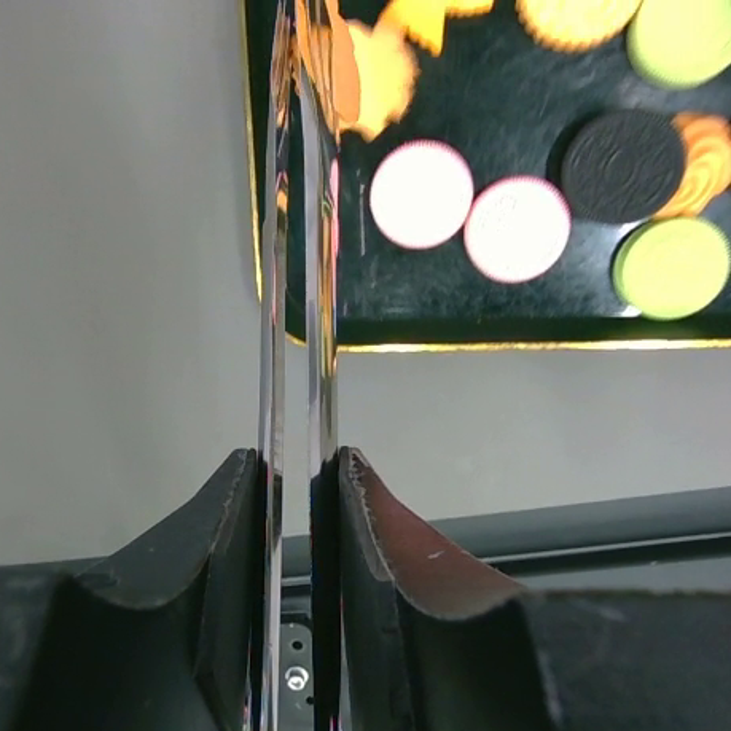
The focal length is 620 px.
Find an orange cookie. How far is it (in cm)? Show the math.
Pixel: (707, 142)
Endpoints: (690, 214), (710, 116)
Size in the image = √((710 - 690)² + (214 - 116)²) = 100 px
True size ≈ 3.9 cm
Depth = focal length · true size / size in the image = 620 · 3.9 / 100 = 24.2 cm
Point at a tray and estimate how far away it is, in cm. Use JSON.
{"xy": [499, 96], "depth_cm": 26.5}
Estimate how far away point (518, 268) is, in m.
0.278
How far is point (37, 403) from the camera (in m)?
0.342
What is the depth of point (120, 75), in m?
0.285
